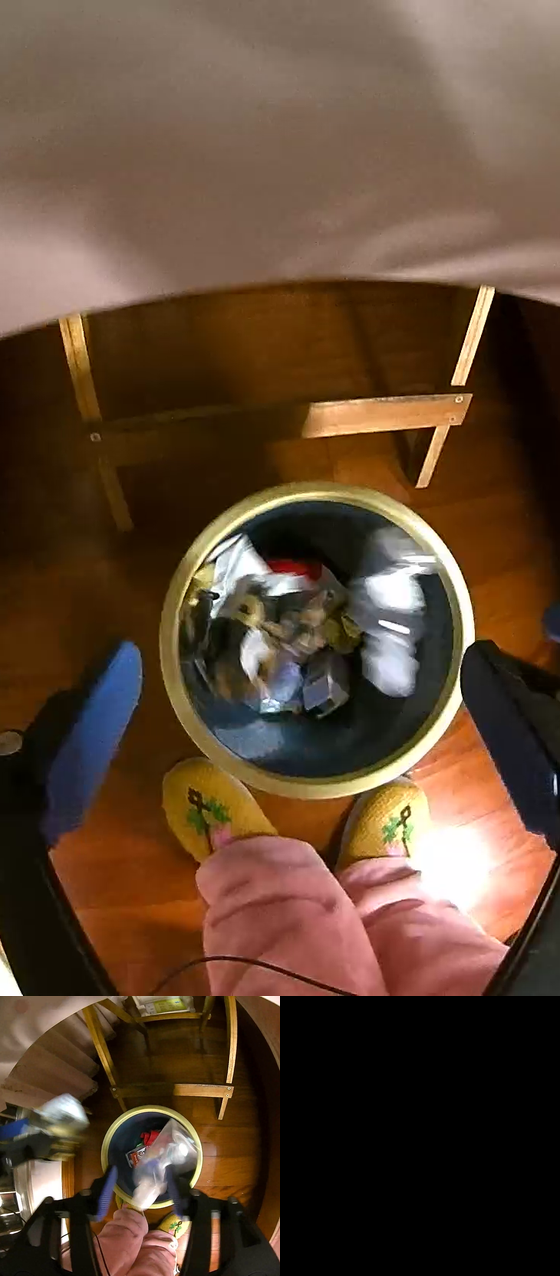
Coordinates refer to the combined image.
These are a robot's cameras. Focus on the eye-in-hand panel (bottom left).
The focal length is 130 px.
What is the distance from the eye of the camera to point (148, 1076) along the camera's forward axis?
23.18 inches

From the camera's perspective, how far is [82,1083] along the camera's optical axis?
0.519 metres

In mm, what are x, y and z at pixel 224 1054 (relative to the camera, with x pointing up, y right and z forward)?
(406, 427, 469)

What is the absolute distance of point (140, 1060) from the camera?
2.006 feet

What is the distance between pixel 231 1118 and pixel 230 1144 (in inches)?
4.01

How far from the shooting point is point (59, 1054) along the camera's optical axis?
0.389 meters

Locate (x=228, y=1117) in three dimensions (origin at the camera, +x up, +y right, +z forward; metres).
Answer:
(0.071, 0.355, 0.445)

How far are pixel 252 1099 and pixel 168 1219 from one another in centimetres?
61.7

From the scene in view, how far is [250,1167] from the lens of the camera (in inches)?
15.52

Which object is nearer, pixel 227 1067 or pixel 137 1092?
pixel 227 1067

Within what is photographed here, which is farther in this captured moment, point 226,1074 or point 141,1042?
point 141,1042

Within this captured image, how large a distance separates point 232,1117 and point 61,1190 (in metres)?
0.893

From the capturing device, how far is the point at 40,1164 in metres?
0.465

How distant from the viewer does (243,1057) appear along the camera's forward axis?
0.426 meters

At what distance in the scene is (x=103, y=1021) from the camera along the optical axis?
505 millimetres

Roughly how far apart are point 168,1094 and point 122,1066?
0.387 m

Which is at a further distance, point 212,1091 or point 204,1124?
point 204,1124

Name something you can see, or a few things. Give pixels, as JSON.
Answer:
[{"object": "red-and-white packet", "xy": [138, 1157]}, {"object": "clear plastic bag", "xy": [166, 1155]}, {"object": "yellow-green label", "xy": [164, 1004]}]
